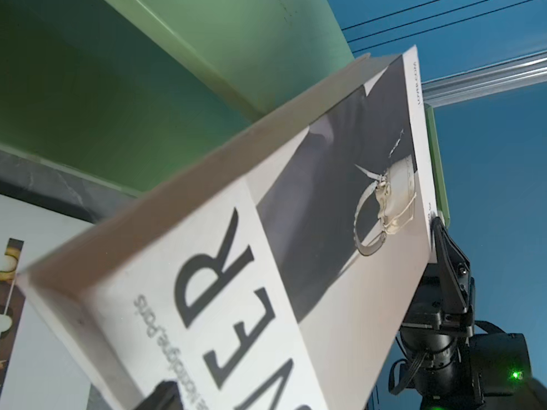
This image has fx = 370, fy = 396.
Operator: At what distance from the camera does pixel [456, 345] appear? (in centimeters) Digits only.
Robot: 36.5
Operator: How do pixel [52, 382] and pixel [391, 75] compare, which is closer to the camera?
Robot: pixel [391, 75]
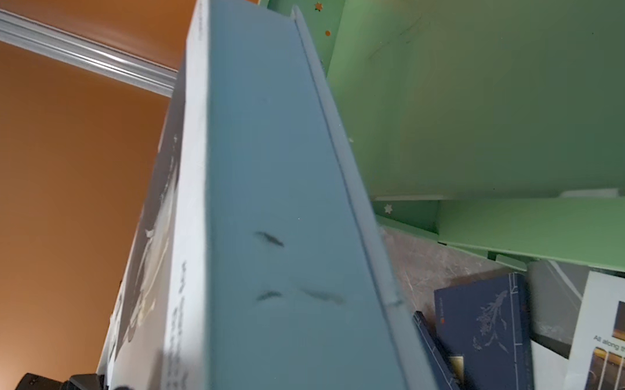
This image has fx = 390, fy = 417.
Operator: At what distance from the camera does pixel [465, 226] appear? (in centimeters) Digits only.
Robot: 38.7
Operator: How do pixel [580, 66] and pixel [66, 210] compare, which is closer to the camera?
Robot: pixel [580, 66]
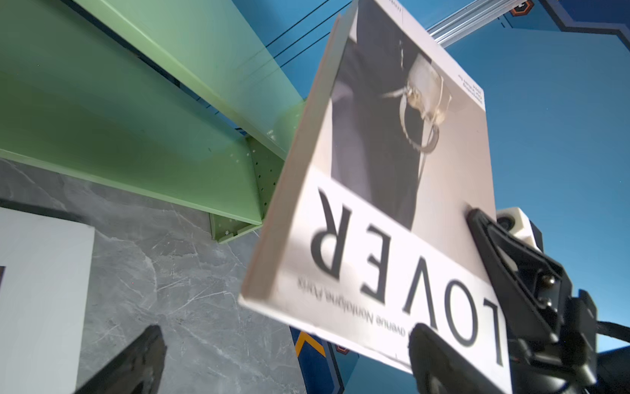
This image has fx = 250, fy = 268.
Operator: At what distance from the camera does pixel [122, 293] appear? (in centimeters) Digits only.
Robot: 32.2
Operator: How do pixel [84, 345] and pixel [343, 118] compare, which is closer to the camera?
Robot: pixel [343, 118]
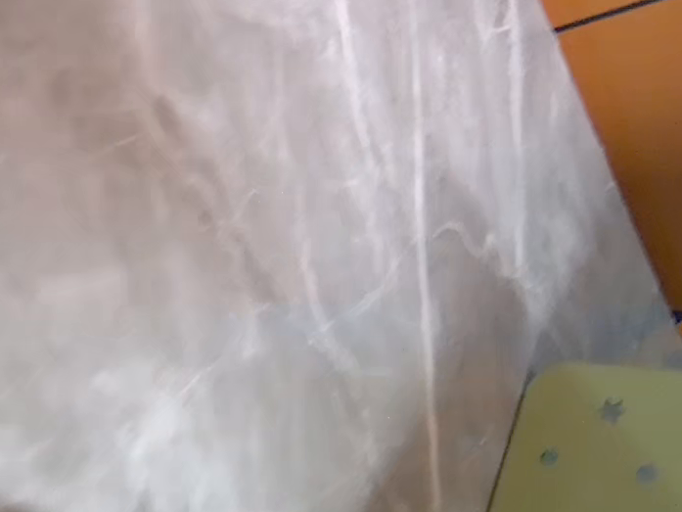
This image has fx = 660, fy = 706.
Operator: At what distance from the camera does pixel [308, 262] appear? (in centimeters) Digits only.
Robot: 19.0
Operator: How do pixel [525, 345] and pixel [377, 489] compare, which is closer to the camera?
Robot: pixel [377, 489]
